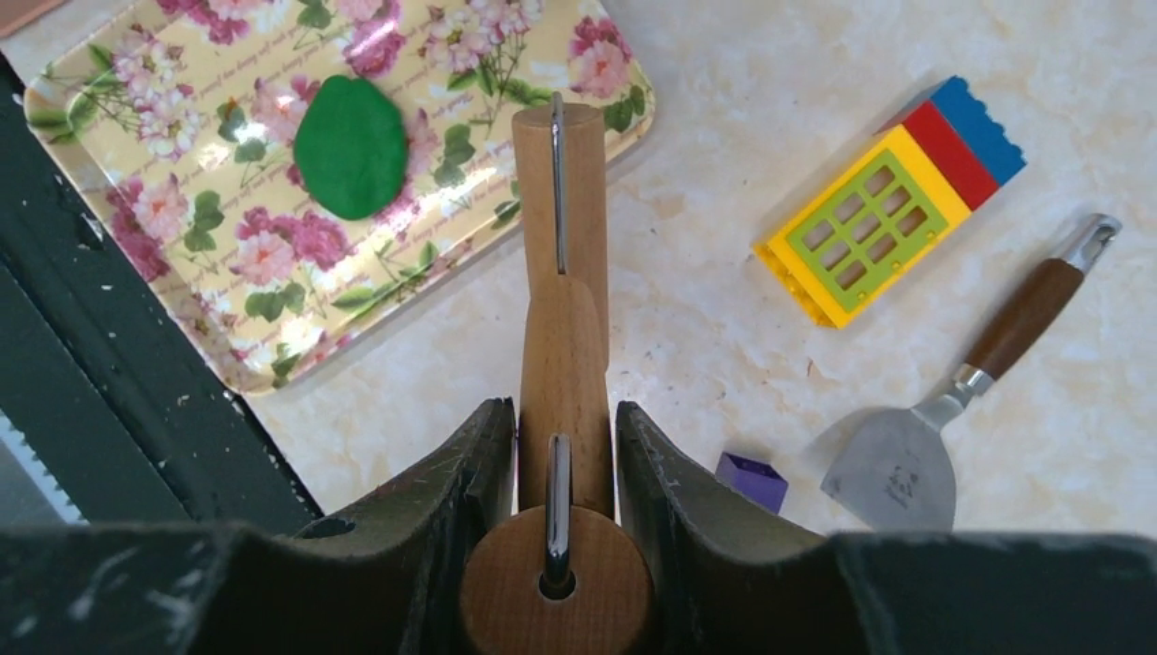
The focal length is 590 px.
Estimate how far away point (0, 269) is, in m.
0.336
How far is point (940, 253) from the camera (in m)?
0.353
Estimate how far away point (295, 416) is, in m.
0.355
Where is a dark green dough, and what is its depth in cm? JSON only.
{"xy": [351, 146], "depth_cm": 32.5}
